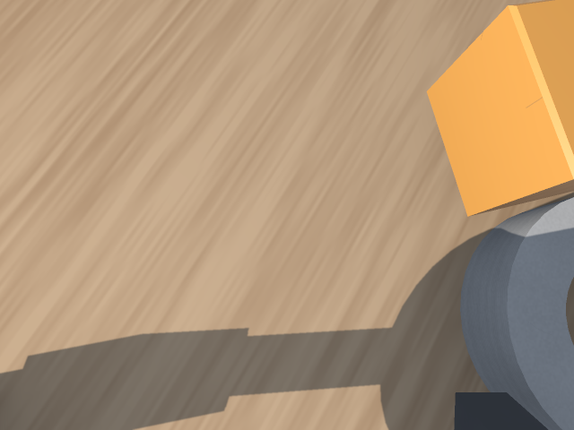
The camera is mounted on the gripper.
Determine whether the block is within 230 mm of the end-effector fingertips. Answer in JSON.
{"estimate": true}
Where does pixel x=560, y=268 sit laterally compared with the fingertips? (in millimetres) Answer in JSON. Count right as positive.
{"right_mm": 75}
From the wrist cam's point of view, where is pixel x=265, y=280 relative to the gripper's aim, horizontally and vertically? (in millimetres) Answer in JSON. Positive means right and up.
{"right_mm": 8, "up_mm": 27}
hand lined up w/ pixel x=229, y=204 to within 20 mm? Answer in JSON.
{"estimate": false}
